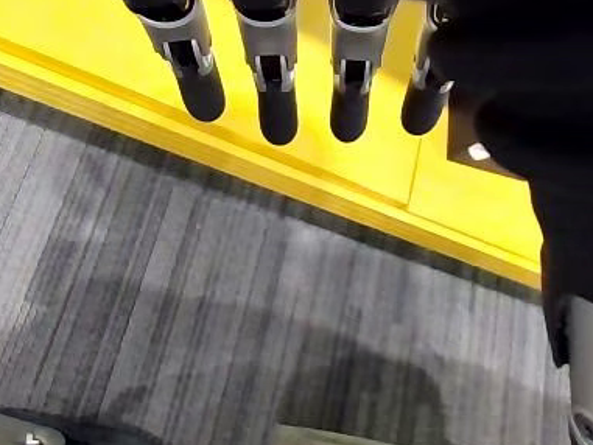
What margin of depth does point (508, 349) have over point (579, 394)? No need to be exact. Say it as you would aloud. fifty-five centimetres
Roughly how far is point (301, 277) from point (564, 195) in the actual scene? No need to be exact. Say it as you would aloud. fifty-five centimetres
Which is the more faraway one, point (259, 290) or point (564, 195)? point (259, 290)
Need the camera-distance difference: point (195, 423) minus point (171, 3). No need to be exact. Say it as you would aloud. forty-four centimetres
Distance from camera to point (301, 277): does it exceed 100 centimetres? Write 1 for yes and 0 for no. 0
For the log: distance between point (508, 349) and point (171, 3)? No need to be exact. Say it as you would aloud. seventy centimetres
